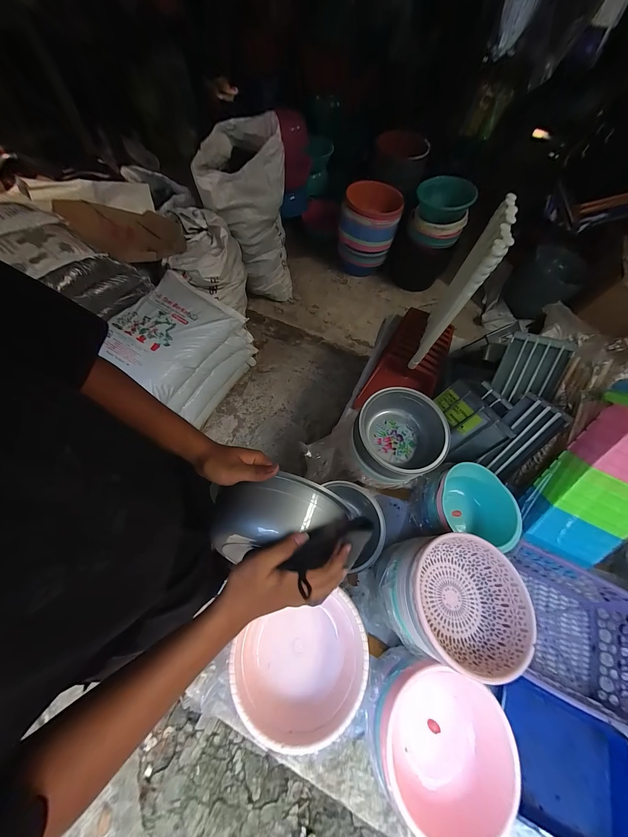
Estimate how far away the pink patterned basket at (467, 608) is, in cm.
59.5
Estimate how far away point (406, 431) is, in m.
0.746
